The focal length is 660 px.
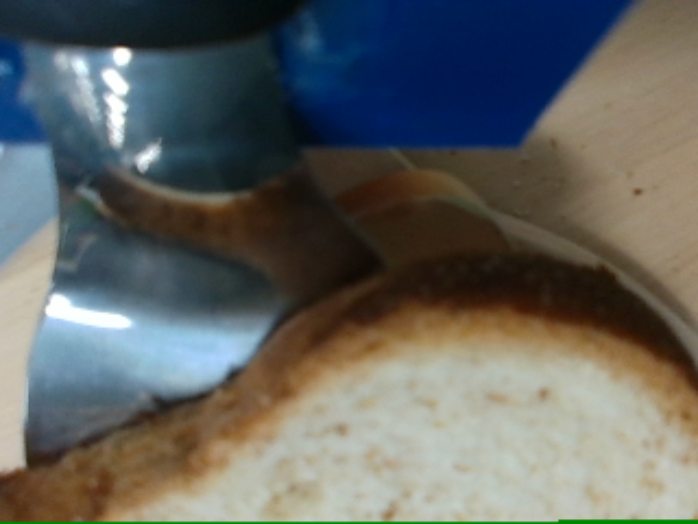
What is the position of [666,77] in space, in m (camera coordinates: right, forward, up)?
(0.050, 0.109, 0.029)

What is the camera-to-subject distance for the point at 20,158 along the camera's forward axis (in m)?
0.108

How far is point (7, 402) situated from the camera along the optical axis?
0.397ft

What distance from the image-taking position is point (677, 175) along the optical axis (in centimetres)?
11.6

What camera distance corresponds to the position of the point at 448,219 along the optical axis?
0.079m

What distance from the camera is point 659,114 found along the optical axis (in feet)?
0.364

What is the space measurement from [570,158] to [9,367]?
4.06 inches

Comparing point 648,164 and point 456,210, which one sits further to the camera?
point 648,164

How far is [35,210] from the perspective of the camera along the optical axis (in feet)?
0.364

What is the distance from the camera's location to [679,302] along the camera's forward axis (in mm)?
125

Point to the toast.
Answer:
(483, 415)

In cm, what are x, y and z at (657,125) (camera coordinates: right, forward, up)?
(5.0, 11.2, 2.2)

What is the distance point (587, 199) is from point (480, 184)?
0.064ft

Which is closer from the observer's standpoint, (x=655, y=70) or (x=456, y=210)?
(x=456, y=210)

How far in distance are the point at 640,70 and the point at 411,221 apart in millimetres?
56

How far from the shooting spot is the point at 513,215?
113 mm
